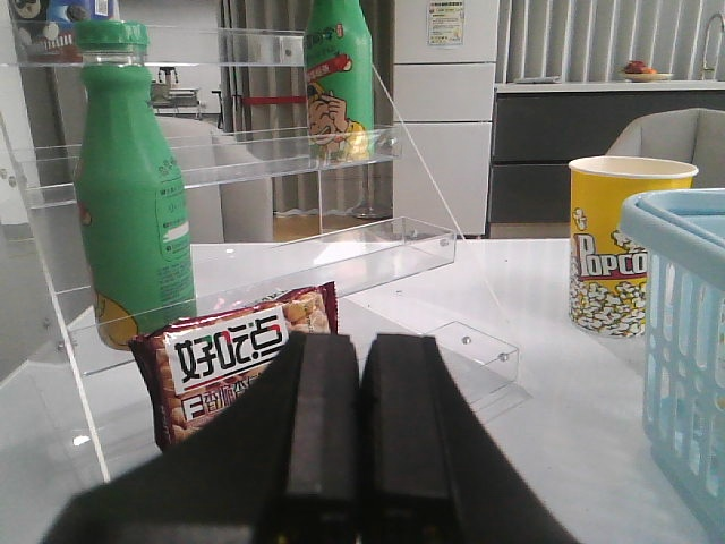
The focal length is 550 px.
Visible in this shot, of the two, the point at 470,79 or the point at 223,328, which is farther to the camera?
the point at 470,79

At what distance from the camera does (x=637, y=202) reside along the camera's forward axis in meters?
0.374

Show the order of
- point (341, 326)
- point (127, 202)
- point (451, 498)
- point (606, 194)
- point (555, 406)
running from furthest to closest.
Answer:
point (341, 326), point (606, 194), point (555, 406), point (127, 202), point (451, 498)

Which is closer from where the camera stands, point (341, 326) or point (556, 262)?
point (341, 326)

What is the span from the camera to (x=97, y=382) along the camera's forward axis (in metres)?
0.519

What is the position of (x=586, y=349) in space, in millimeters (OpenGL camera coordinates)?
(218, -101, -547)

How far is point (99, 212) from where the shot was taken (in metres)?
0.347

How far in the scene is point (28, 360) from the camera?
0.551 metres

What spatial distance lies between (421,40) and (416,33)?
4.8 centimetres

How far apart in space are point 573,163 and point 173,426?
0.457m

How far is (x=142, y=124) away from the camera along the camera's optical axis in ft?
1.151

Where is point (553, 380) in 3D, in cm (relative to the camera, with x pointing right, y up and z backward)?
(16.9, -11.9, -49.6)

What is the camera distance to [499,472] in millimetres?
73

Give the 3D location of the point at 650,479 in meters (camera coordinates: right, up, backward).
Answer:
(0.192, -0.156, -0.374)

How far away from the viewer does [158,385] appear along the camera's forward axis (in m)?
0.345

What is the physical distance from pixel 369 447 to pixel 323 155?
45.8 centimetres

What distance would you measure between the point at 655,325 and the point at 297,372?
0.344 m

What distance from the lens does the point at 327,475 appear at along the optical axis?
0.236ft

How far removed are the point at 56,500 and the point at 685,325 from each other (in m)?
0.417

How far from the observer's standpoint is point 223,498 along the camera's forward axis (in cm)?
6.1

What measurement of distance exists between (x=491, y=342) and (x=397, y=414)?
50.7cm

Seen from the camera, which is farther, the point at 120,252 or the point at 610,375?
the point at 610,375

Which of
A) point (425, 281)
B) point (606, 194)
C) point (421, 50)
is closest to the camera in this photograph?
point (606, 194)
